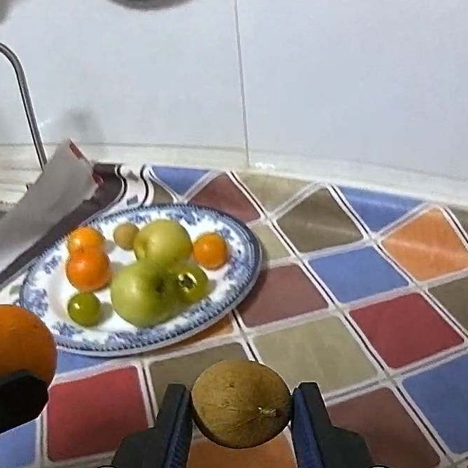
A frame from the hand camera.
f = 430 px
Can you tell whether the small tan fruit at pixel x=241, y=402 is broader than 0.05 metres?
No.
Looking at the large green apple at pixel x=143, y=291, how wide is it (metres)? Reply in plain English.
The large green apple at pixel x=143, y=291 is roughly 0.051 metres across.
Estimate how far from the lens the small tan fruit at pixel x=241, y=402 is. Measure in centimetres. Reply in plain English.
The camera is separated from the small tan fruit at pixel x=241, y=402 by 11.1 centimetres.
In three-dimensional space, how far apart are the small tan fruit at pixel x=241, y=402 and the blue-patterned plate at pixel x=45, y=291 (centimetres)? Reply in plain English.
The real-world distance between the small tan fruit at pixel x=241, y=402 and the blue-patterned plate at pixel x=45, y=291 is approximately 31.2 centimetres.
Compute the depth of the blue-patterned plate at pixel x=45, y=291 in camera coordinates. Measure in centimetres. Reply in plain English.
In this image, the depth of the blue-patterned plate at pixel x=45, y=291 is roughly 36.6 centimetres.
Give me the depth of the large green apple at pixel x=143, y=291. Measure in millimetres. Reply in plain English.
Along the camera's viewing axis, the large green apple at pixel x=143, y=291 is 304 millimetres out.
